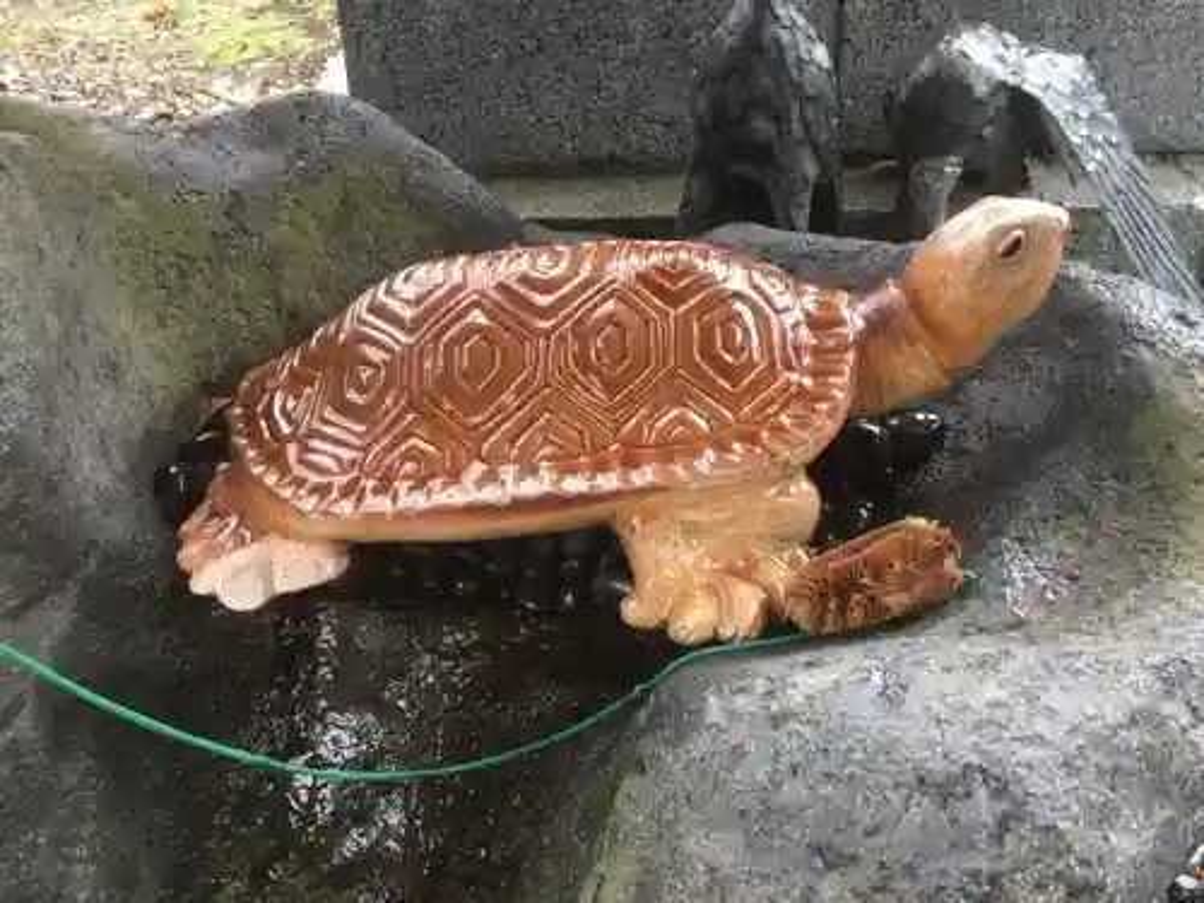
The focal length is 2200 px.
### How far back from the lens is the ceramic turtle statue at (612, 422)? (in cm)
roughly 141.4 cm

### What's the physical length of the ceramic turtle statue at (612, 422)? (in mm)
roughly 560 mm

